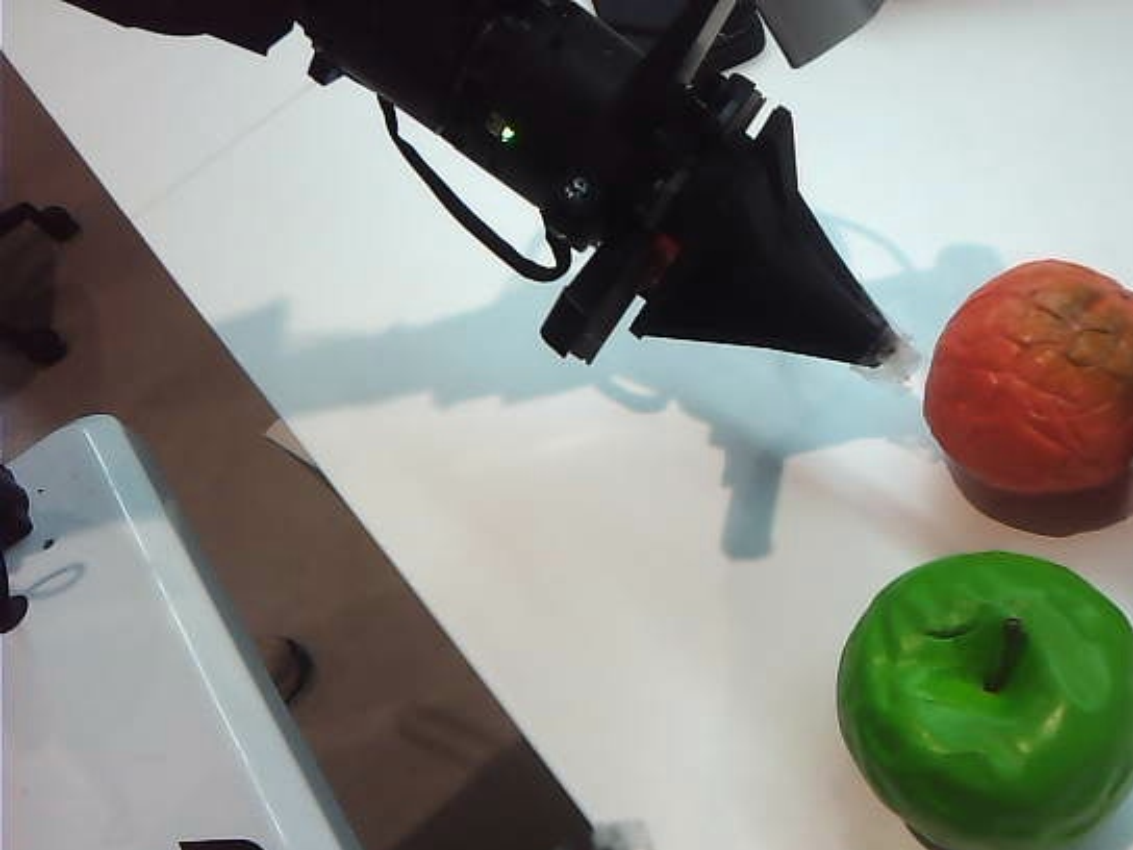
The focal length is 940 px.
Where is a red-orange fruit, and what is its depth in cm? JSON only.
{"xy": [1046, 376], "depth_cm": 27.5}
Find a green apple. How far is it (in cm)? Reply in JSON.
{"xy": [998, 698], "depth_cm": 23.9}
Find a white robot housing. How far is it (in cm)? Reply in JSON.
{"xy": [126, 730], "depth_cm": 39.6}
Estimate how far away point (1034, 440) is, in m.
0.281
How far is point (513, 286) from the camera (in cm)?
46.2
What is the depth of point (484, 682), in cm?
35.5
